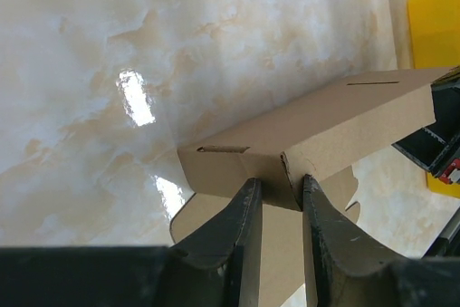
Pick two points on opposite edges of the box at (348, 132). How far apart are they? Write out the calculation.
Physical size: about 13.6 cm
Opposite edges: (206, 193), (431, 97)
Size in pixels = sqrt((431 - 206)^2 + (193 - 97)^2) = 245 px
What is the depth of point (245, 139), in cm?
17.0
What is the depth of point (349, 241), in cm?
8.2
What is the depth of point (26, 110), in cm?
14.0
